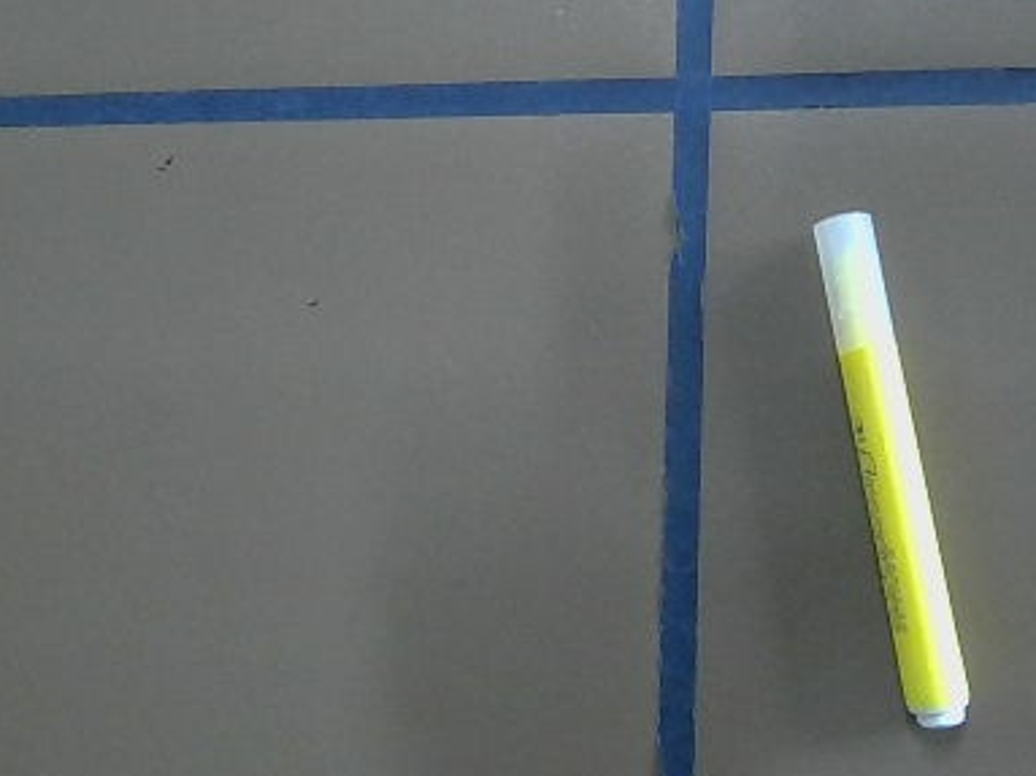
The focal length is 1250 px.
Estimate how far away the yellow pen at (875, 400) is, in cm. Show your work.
Physical size ≈ 13.3 cm
Edge pixels: (837, 214), (942, 725)
Size in pixels = √((942 - 837)² + (725 - 214)²) = 522 px
Depth = focal length · physical size / size in pixels = 1250 · 13.3 / 522 = 31.8 cm
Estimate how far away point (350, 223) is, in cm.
36.7
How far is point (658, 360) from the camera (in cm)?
34.7
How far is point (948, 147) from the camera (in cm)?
34.0
